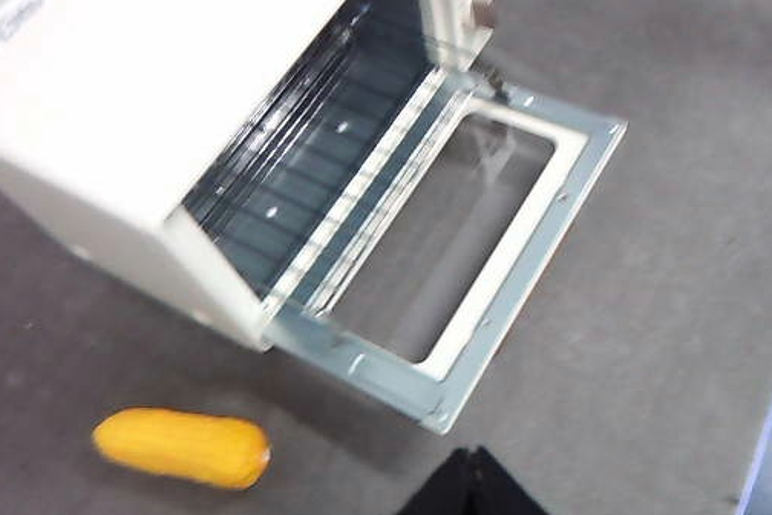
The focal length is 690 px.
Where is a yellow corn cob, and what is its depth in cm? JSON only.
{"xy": [218, 451], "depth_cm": 48.2}
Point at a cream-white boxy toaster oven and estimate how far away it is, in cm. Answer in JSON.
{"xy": [279, 144], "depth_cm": 60.8}
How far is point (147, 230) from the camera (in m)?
0.376
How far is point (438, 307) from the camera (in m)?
0.553
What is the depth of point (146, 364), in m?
0.560
